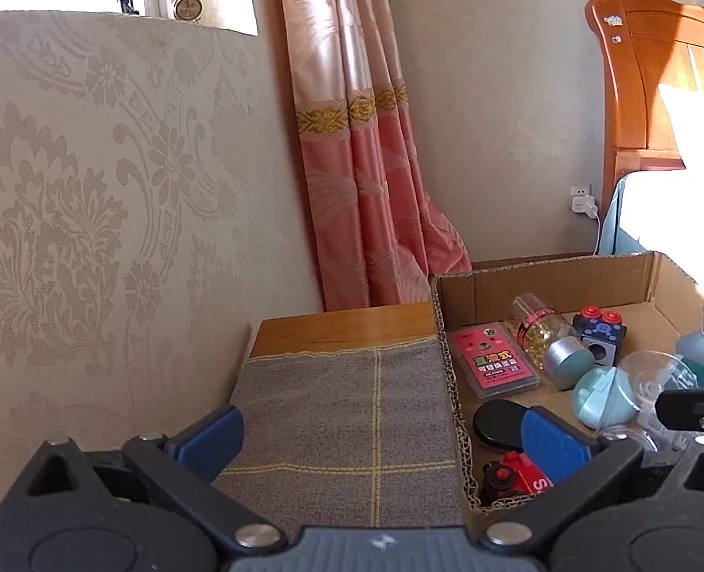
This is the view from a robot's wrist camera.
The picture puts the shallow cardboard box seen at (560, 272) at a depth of 39cm.
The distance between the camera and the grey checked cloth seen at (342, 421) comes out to 35cm.
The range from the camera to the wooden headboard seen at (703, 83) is 98cm.
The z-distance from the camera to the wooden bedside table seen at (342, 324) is 48cm.
